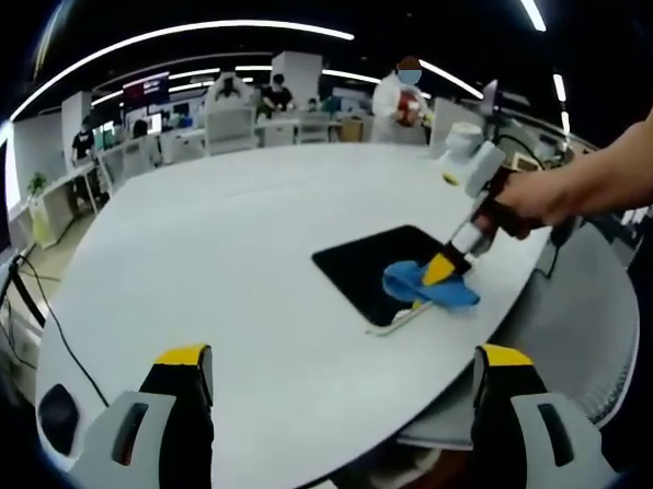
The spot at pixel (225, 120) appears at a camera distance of 1.7 meters.
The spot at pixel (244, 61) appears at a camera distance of 4.2 meters.
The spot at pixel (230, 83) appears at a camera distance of 1.8 meters.
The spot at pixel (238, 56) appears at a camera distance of 3.9 meters.
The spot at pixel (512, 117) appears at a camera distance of 3.4 meters.
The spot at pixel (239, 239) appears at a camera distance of 0.4 meters.
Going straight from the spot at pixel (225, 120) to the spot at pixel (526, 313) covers 2.3 meters.
